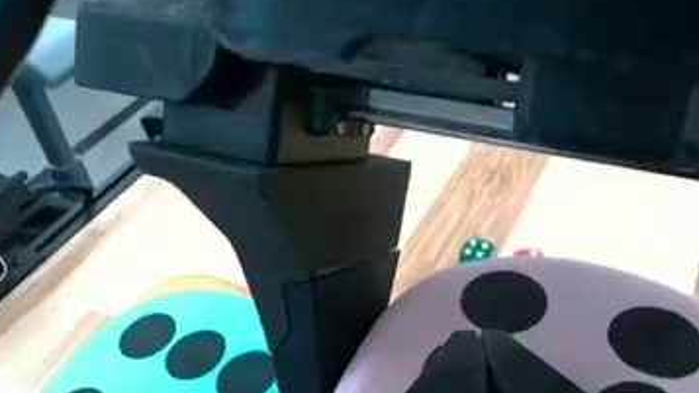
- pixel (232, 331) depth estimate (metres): 0.190
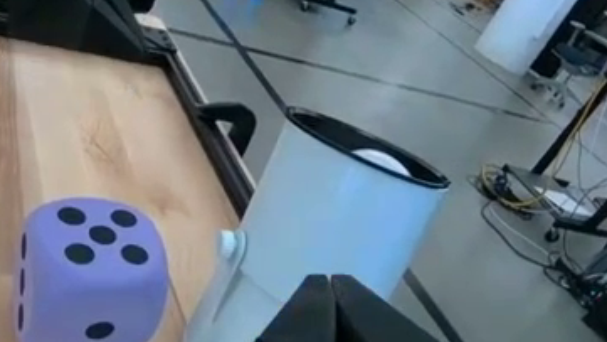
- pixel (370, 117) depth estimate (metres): 3.379
